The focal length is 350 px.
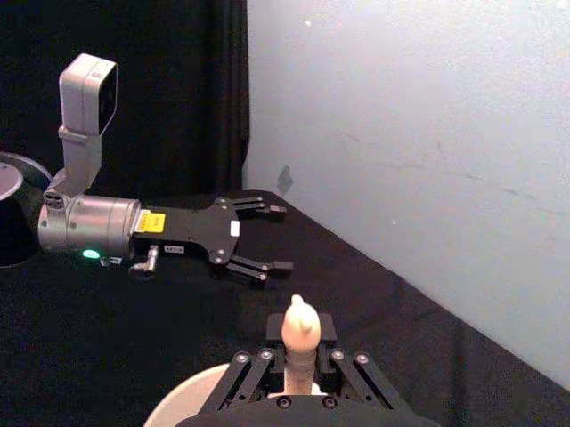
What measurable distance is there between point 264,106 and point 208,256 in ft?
2.002

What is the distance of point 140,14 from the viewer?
773 millimetres

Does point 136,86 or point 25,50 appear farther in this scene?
point 136,86

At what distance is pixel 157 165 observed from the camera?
0.903 m

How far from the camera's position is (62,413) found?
290 mm

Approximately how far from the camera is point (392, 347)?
0.391m

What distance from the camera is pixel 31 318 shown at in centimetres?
38.9

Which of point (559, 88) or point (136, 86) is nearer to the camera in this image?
point (559, 88)

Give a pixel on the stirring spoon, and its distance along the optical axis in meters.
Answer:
(300,342), 0.136 meters

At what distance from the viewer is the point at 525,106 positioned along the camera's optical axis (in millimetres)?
359

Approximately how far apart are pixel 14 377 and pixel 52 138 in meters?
0.617

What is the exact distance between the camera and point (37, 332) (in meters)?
0.370

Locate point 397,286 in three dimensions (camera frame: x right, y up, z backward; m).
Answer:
(0.166, -0.105, -0.507)

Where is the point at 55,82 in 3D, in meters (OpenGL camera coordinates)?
(-0.486, 0.281, -0.742)

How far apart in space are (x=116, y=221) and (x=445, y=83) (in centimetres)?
40.8

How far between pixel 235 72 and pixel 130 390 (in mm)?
766

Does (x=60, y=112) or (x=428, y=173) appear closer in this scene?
(x=428, y=173)

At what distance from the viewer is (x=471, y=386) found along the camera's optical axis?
346 millimetres
